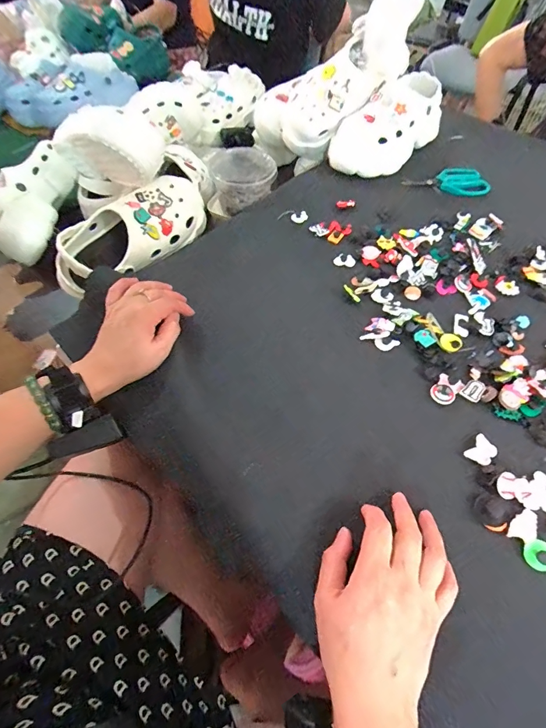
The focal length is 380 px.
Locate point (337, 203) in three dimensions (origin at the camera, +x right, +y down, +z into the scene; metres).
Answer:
(0.108, -0.266, 0.628)

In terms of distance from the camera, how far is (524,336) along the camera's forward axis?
1.555 ft

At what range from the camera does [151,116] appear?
78.7cm

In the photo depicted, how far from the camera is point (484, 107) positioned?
0.98 m

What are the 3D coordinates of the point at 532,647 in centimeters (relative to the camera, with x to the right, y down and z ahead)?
(21.4, 23.3, 31.1)

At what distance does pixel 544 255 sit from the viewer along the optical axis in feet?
1.80

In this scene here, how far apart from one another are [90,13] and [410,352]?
1223 mm

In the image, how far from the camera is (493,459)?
381 millimetres

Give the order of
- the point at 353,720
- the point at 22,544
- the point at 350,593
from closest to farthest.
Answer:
the point at 353,720 < the point at 350,593 < the point at 22,544

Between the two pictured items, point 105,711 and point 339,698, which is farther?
point 105,711

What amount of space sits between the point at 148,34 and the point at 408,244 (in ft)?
3.38

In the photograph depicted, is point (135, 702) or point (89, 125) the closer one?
point (135, 702)

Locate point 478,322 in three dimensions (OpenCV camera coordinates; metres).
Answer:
(0.265, -0.054, 0.487)

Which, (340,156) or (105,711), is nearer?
(105,711)

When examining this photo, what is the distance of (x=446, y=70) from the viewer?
68.10 inches

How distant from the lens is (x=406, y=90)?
2.208 ft

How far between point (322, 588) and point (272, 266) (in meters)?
0.41

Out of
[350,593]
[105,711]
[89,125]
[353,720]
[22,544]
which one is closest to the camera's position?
[353,720]

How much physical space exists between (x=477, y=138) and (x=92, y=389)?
2.834 ft

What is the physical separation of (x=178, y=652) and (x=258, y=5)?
147.3 cm

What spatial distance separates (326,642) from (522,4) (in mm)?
2530

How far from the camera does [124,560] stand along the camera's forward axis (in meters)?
0.49

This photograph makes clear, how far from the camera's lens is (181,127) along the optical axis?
84.1cm
